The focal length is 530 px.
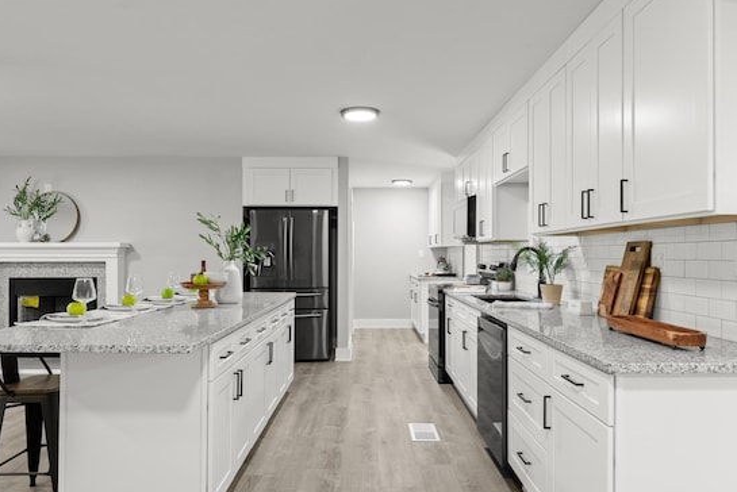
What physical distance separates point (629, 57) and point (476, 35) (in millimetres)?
885

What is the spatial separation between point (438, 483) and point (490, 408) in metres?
0.54

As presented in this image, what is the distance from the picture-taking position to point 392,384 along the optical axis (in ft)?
16.8

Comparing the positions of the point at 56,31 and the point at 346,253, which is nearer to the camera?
the point at 56,31

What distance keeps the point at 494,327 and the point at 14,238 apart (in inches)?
235

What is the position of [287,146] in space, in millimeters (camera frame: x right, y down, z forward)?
(-874, -1070, 5679)

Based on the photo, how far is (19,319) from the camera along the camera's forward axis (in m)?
6.17

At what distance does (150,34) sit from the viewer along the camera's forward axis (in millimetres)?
2807

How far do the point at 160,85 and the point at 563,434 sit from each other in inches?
130

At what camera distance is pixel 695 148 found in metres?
1.78

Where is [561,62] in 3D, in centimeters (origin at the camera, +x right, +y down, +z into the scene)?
(108, -102, 296)

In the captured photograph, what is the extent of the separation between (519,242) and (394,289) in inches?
170

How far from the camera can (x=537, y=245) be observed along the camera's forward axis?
4.25 m

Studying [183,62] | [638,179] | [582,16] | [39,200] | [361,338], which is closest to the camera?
[638,179]

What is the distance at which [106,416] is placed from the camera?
2.22m

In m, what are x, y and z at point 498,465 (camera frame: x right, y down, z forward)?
(0.75, 1.27, 3.09)

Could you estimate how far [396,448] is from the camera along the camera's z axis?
345 cm

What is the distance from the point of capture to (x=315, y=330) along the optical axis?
6187mm

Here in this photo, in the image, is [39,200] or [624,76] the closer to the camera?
[624,76]

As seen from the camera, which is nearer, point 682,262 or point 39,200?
point 682,262

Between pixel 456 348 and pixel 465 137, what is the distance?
2063 millimetres

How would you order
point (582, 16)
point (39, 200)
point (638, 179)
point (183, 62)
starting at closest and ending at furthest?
point (638, 179)
point (582, 16)
point (183, 62)
point (39, 200)

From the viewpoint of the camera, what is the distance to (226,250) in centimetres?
625
